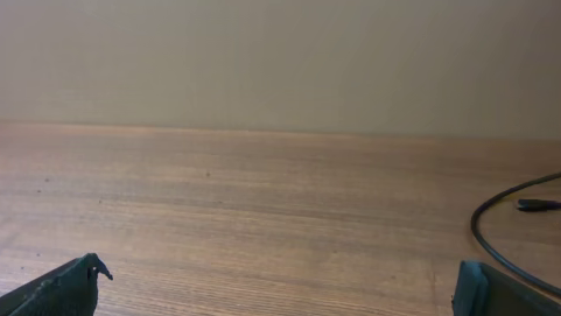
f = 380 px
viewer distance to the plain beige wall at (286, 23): 571 mm.
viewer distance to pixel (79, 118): 725 mm.
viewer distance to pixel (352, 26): 554 mm.
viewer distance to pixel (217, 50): 611 mm.
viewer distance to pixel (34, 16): 644 mm.
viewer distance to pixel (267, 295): 335 mm.
